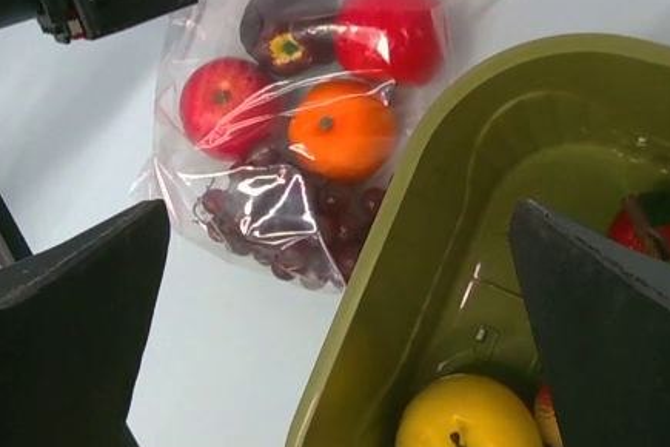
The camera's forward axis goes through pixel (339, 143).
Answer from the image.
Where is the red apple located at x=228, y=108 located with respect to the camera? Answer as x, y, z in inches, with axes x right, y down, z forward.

[-2.7, -0.8, 17.6]

